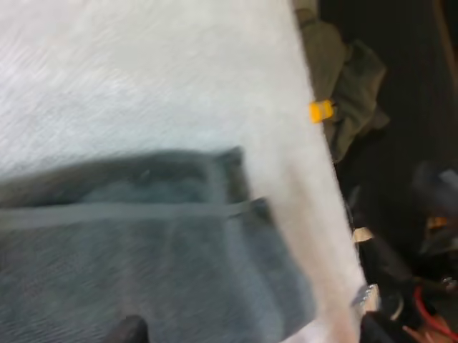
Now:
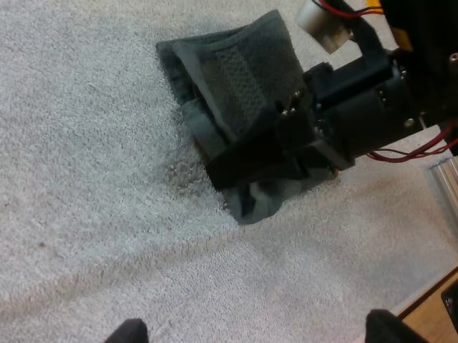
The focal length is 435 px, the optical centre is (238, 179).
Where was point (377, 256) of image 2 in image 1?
out of view
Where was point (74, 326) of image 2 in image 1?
out of view
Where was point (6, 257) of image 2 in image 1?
out of view
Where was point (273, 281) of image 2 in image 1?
out of view
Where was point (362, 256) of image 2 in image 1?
out of view
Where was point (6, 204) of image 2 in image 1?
out of view
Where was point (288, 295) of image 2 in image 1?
out of view
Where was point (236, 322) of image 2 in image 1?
out of view
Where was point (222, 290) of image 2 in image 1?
out of view
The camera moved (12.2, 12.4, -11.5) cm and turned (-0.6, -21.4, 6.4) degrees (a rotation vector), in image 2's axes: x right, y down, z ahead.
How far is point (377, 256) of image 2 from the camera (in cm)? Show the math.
Same point in image 1: out of view, so can't triangulate
Depth by eye ≈ 48.5 cm
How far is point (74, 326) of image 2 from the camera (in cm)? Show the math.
Same point in image 1: out of view, so can't triangulate
Depth by eye ≈ 28.0 cm
